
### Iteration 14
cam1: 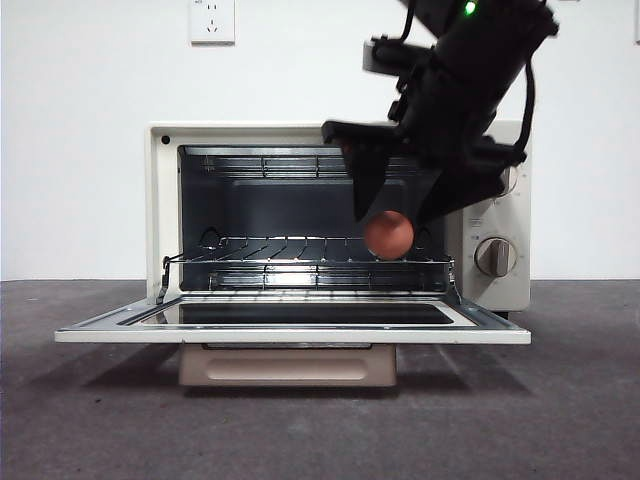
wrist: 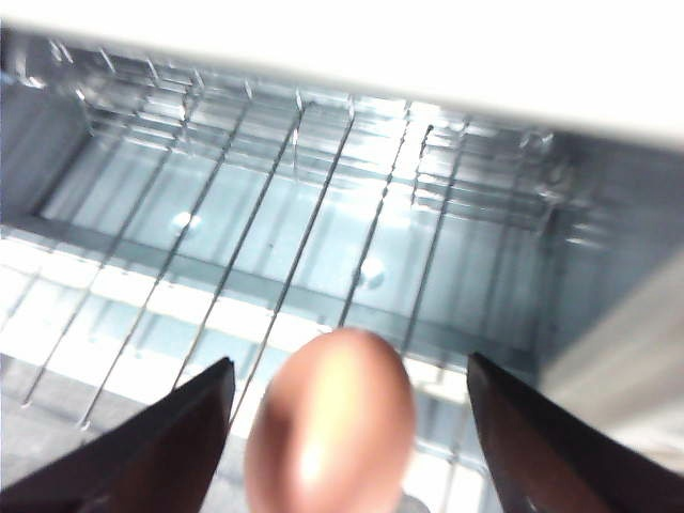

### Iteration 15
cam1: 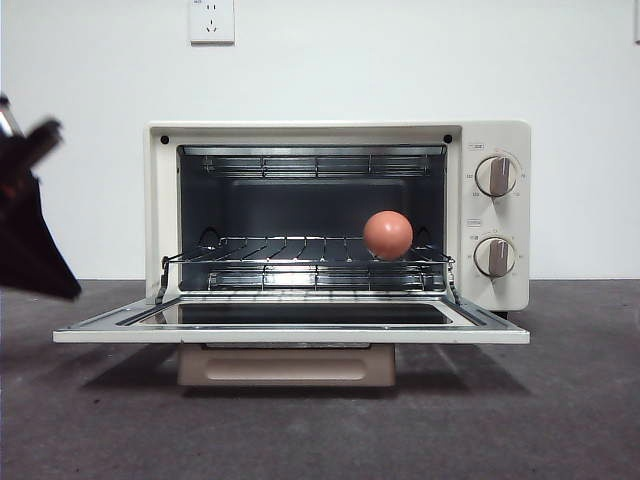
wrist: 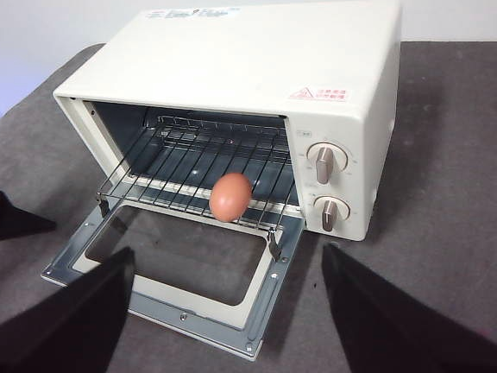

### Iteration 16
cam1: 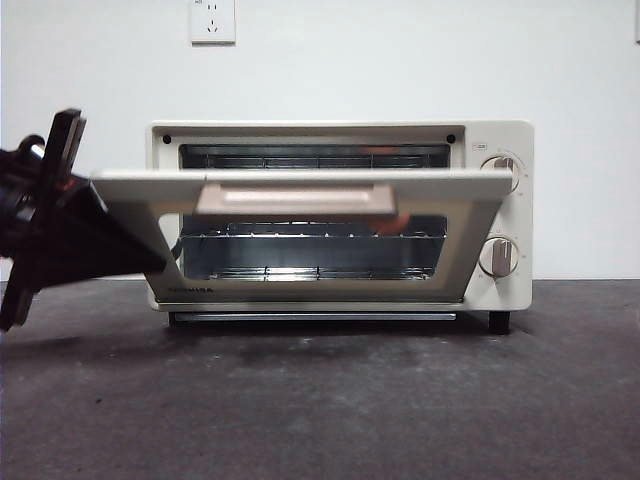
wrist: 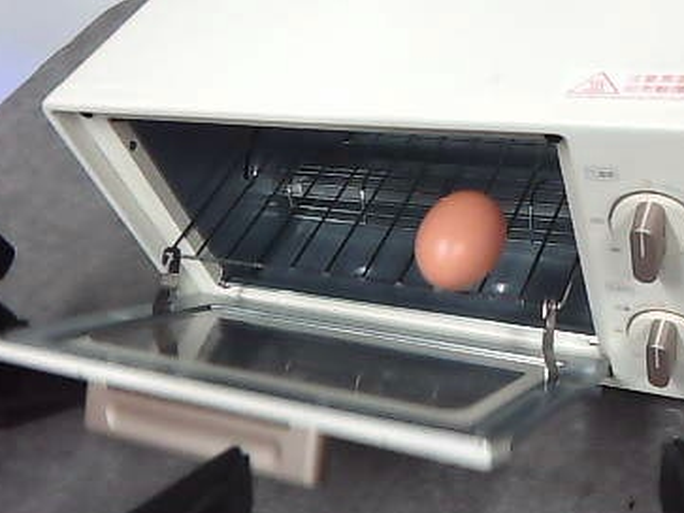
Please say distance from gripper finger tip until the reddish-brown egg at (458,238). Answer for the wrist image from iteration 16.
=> approximately 29.8 cm
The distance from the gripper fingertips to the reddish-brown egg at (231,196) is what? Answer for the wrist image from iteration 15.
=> approximately 29.9 cm
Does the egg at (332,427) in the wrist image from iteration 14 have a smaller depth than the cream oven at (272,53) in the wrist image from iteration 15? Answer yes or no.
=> yes
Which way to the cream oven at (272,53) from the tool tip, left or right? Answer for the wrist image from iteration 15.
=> right
